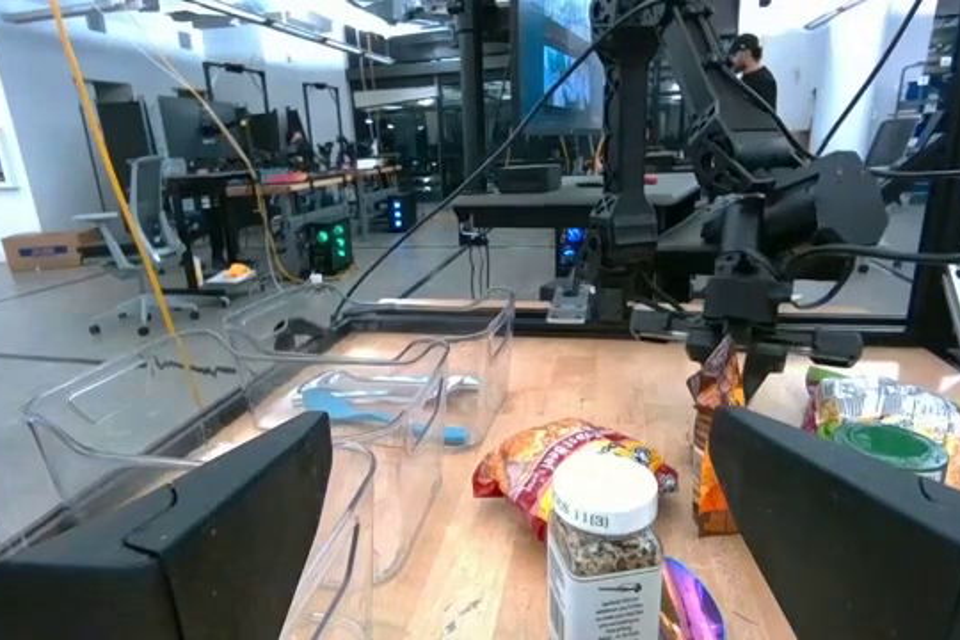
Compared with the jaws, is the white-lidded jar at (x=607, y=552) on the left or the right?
Right.
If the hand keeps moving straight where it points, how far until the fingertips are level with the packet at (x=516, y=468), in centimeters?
25.2 centimeters.
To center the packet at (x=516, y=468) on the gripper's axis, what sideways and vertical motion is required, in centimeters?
Right: 2.6 centimeters / down: 17.8 centimeters.
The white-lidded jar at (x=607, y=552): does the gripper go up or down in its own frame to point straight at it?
Down.
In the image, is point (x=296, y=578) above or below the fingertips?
Below.
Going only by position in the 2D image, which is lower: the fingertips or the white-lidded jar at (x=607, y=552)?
The white-lidded jar at (x=607, y=552).
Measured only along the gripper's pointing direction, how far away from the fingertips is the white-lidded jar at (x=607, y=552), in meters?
0.097 meters.
